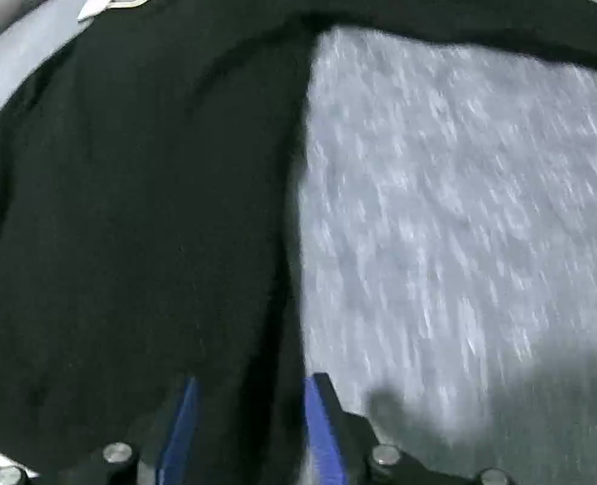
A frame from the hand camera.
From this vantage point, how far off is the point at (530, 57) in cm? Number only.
21.1
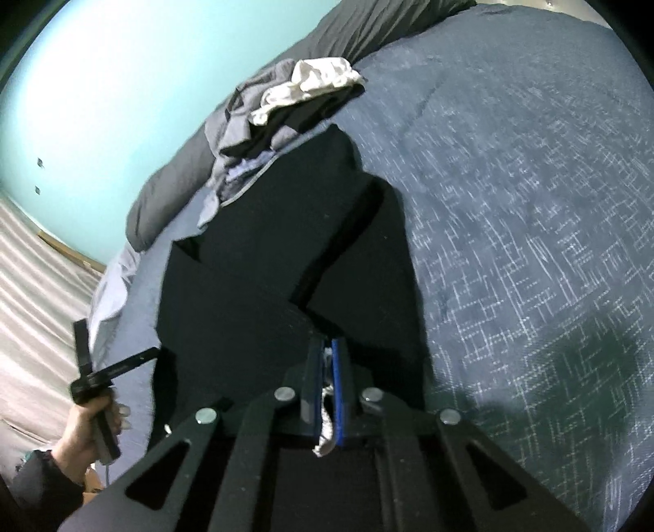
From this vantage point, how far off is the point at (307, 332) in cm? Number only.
17.7
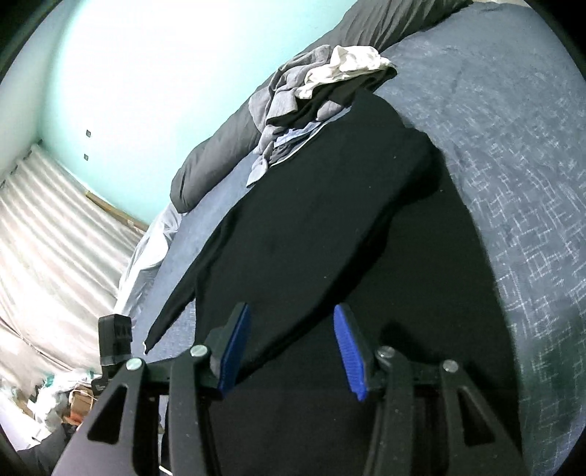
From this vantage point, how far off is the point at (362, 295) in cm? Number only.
16.7
